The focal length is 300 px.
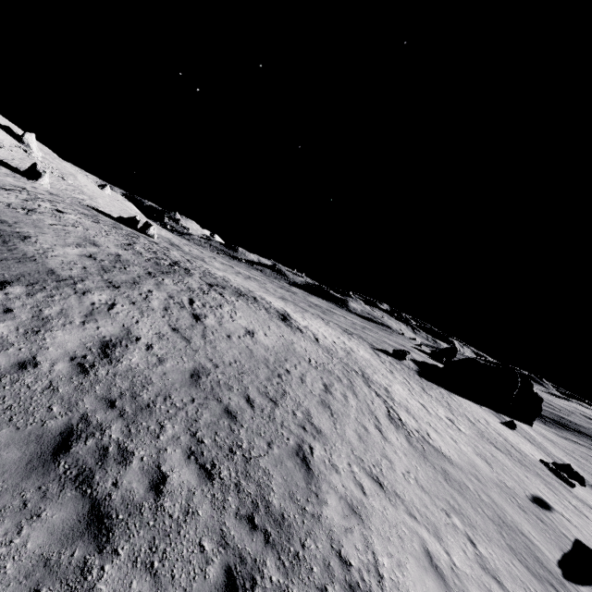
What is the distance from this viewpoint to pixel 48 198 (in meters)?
26.0

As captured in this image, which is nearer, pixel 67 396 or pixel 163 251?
pixel 67 396

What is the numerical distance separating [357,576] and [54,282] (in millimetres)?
12217

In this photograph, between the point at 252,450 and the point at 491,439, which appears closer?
the point at 252,450

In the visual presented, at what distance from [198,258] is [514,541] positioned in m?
51.1

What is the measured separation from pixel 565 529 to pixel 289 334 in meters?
18.3

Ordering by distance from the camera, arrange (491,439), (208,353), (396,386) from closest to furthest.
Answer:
(208,353), (396,386), (491,439)

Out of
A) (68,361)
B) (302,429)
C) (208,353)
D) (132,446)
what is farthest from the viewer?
(208,353)

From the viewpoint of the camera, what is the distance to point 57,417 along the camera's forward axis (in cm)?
605

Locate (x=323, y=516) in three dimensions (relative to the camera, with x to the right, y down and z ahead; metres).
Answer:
(0.64, 5.21, 6.99)

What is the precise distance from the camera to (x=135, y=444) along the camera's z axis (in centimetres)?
632

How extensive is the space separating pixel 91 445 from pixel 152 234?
44175mm

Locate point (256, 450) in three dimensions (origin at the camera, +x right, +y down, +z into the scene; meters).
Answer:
(-1.04, 4.11, 7.86)

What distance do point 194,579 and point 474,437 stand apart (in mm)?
24537

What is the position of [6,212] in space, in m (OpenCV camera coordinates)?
(-14.65, -4.23, 14.95)

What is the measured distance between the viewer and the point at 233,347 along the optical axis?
510 inches

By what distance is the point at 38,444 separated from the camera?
541 centimetres

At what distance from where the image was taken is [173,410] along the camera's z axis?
7723 mm

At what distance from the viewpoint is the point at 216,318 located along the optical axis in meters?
15.3

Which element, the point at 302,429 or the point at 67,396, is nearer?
the point at 67,396

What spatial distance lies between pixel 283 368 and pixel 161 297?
675cm

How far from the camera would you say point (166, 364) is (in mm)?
9336

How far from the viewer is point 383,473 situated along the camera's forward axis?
1026 cm
